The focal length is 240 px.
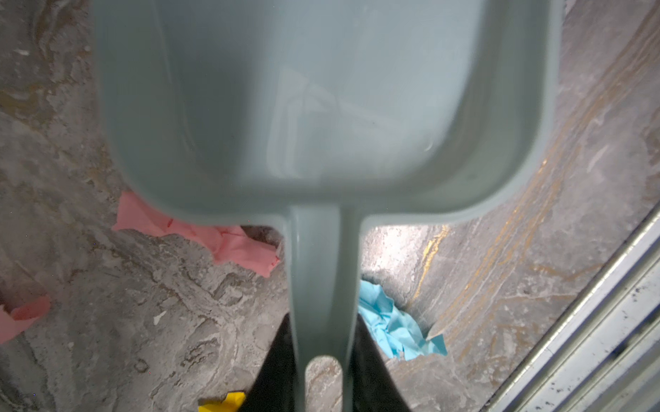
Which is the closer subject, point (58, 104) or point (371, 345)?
point (371, 345)

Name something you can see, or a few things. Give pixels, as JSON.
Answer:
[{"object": "pink scrap", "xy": [197, 232]}, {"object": "dustpan", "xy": [323, 103]}]

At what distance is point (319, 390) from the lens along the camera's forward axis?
186 millimetres

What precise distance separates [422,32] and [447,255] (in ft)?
0.37

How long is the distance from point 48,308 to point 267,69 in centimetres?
22.6

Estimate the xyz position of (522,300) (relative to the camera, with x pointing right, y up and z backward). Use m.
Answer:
(0.119, -0.054, -0.152)

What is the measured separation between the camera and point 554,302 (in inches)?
5.96

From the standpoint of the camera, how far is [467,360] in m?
0.17

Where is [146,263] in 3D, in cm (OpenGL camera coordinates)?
(-11.9, -3.5, -15.4)

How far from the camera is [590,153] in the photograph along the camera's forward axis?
120mm

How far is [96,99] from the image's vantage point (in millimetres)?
121

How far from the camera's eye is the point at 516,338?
16.2 cm

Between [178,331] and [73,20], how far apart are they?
181 mm

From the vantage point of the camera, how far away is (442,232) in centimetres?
13.8

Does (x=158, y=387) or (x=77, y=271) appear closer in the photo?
(x=77, y=271)

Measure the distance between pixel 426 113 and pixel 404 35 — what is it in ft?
0.08

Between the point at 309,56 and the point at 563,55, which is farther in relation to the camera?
the point at 563,55

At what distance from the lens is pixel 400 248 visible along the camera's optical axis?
143 mm
